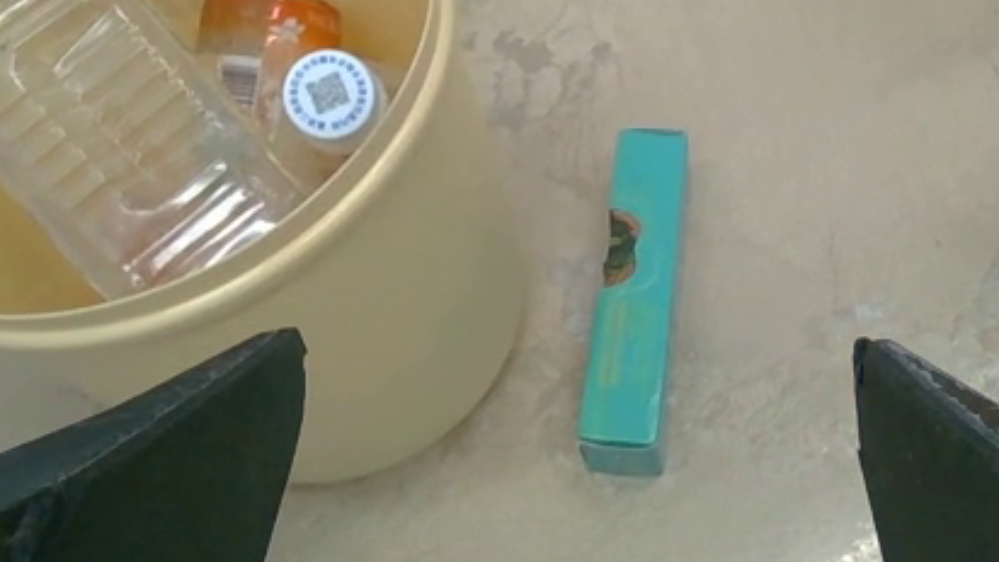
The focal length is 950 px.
From the wrist camera, does the teal box located at [636, 301] show up left or right of the gripper?
Right
Quick one: is the bin located at [394, 241] leftward of the tool tip? True or false?
True
Would the gripper still be short of the teal box located at [636, 301] after advancing 98 millimetres in the direction it points? True or false?
True
Distance the end effector must still advance to come level with the bin located at [394, 241]? Roughly is fine.
140 millimetres
